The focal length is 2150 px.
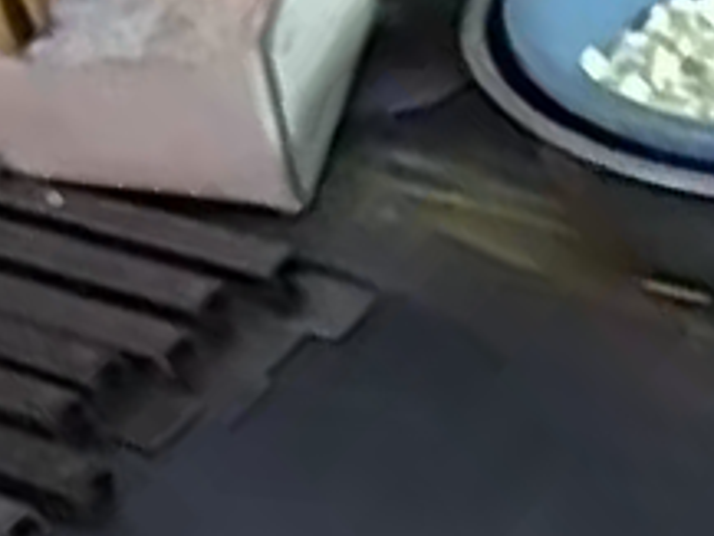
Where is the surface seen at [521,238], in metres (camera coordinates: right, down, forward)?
(0.055, -0.010, 0.720)

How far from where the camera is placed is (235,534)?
23.68 inches

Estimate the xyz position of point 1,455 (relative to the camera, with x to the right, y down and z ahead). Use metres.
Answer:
(-0.104, 0.055, 0.624)

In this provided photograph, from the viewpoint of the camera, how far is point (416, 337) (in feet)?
2.217

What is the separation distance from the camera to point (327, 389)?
2.154 ft

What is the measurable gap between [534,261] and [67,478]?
0.181m

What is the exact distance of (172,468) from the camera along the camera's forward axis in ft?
2.046

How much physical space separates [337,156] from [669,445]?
0.633ft

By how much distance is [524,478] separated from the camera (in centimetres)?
61.7

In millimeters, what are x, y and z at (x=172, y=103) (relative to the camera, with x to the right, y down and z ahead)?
(-65, -58, 756)

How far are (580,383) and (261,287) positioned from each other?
0.360ft

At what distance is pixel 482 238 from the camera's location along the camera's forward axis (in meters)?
0.719

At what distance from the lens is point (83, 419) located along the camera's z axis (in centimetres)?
63.5

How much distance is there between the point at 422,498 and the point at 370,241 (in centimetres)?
13.7

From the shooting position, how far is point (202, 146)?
750mm

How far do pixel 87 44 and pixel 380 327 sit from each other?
18.0cm

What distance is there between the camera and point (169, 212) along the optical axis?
0.738 m
